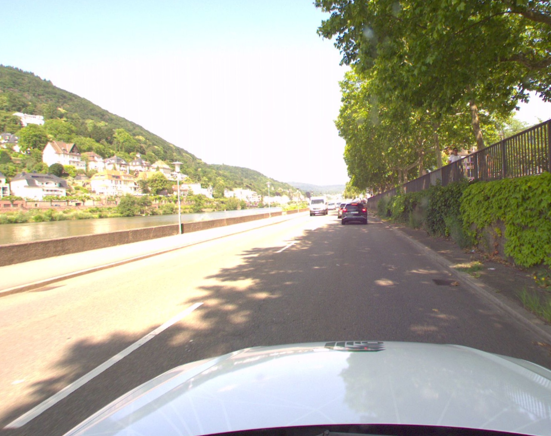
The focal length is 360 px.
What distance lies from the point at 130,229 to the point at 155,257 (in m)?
5.75

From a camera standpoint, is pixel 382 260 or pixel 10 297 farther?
pixel 382 260

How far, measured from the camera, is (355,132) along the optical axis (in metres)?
35.8

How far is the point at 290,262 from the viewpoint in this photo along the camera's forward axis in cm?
951

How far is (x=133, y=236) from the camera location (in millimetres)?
17876

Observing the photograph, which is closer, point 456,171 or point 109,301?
point 109,301

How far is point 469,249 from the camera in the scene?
8.80m

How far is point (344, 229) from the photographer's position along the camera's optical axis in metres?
20.3

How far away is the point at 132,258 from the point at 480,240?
1049cm

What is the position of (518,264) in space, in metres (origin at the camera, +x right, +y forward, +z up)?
(4.90, 6.50, -0.95)

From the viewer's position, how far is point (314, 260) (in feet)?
31.7

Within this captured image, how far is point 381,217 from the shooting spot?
29.3 m

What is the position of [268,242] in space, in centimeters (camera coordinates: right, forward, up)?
(-13, 1514, -97)

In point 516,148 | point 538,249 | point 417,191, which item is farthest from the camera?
point 417,191

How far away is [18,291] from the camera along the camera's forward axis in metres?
8.68

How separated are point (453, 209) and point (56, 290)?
33.6 ft

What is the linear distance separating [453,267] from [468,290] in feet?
4.95

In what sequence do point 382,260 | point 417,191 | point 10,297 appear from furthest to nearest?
point 417,191 > point 382,260 > point 10,297

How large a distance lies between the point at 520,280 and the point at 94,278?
30.3 ft

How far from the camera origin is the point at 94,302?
6792mm

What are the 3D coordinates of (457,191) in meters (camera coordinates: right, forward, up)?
(5.38, 9.78, 0.75)

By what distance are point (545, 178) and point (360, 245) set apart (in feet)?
24.9

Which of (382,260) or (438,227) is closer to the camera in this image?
(382,260)
